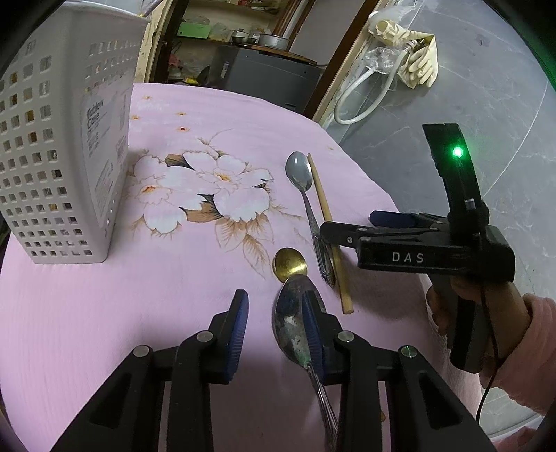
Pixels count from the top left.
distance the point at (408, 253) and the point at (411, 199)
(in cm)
63.0 centimetres.
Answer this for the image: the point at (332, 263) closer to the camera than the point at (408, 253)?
No.
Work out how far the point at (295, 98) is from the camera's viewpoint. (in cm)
99.4 centimetres.
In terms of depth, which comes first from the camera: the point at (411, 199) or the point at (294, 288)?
The point at (294, 288).
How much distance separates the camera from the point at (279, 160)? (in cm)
25.2 centimetres.
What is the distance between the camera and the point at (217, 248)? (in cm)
14.3 centimetres.
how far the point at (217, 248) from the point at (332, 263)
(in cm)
9.5 centimetres.
